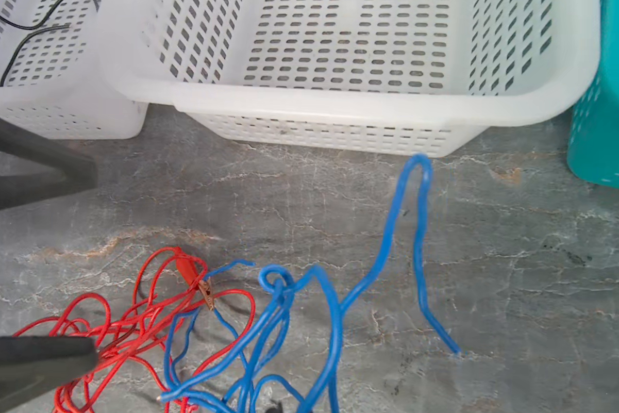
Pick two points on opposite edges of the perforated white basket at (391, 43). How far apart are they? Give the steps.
Physical size ≈ 25.4 cm
Opposite edges: (111, 44), (598, 44)
Apparent size = 598 − 111 = 487 px
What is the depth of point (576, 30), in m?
0.16
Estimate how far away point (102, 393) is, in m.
0.26
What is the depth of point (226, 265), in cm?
26.8
